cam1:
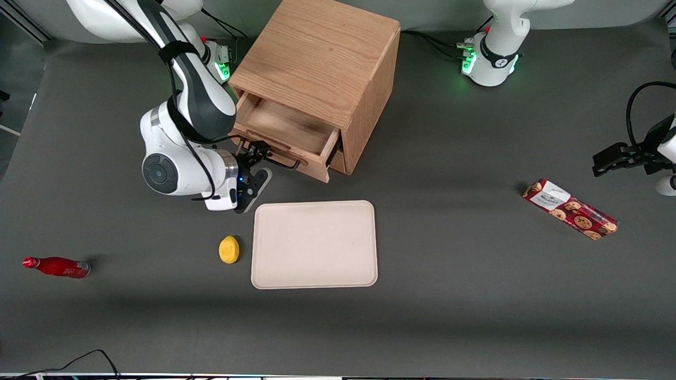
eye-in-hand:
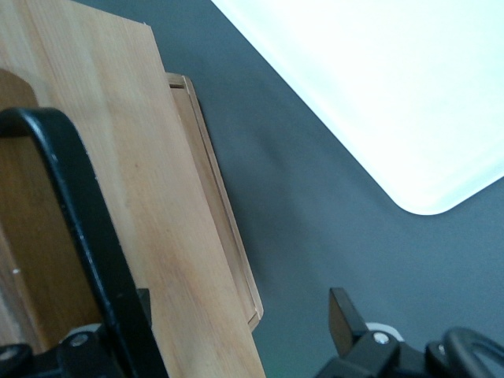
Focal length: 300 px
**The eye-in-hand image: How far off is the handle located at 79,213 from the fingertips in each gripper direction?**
left 5 centimeters, then up 5 centimeters, then back 5 centimeters

